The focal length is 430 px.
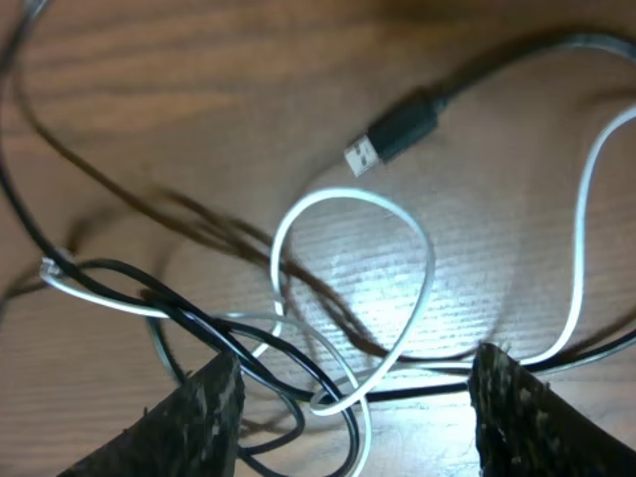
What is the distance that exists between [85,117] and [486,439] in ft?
0.691

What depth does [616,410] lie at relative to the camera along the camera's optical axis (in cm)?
19.3

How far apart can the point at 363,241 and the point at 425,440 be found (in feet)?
0.372

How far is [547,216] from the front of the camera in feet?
0.569

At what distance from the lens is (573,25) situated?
15.1cm

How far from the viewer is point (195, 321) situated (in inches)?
7.13

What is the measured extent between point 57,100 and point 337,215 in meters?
0.141

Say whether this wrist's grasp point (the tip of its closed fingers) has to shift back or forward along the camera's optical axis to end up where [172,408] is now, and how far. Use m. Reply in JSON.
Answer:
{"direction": "back", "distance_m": 0.026}

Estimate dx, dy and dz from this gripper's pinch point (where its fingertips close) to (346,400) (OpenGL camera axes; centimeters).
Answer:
(0.7, -4.1, -10.5)

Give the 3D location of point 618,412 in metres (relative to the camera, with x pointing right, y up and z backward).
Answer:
(0.142, -0.083, -0.193)

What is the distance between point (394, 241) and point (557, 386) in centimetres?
10.5

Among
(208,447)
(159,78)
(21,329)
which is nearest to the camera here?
(208,447)

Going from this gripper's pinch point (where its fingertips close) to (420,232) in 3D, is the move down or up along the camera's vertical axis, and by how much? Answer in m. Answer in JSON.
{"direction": "up", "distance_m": 0.037}

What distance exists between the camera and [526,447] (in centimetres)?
6.6

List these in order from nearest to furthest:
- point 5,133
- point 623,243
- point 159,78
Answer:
point 623,243, point 159,78, point 5,133

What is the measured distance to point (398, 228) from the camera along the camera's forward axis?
189mm

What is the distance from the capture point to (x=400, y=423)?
0.221 m

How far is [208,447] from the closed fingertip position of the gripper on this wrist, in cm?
3.1

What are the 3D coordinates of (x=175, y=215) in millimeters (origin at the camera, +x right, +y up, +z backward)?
(-68, 11, -212)

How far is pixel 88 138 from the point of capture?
0.686 ft

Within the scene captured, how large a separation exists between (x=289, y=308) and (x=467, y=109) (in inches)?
4.82

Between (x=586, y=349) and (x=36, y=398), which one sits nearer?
(x=586, y=349)

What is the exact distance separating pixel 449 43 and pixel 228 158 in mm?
105

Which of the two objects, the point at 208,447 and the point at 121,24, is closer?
the point at 208,447

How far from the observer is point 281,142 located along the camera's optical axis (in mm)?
189

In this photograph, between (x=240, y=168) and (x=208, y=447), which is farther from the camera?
(x=240, y=168)

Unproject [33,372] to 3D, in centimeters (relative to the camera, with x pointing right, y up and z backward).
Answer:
(-16.8, -8.0, -26.5)
